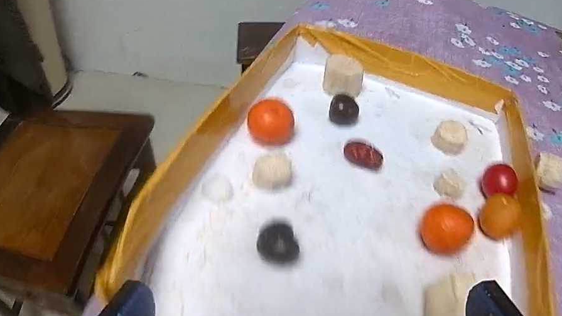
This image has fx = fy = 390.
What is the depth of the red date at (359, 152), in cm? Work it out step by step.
True span ~ 3.1 cm
Edges: (344, 145), (382, 164)
Span in the image = sqrt((382 - 344)**2 + (164 - 145)**2) = 42 px
Depth = focal length * true span / span in the image = 390 * 3.1 / 42 = 28.8 cm
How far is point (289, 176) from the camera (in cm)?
25.3
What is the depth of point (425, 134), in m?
0.325
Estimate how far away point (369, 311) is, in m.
0.202
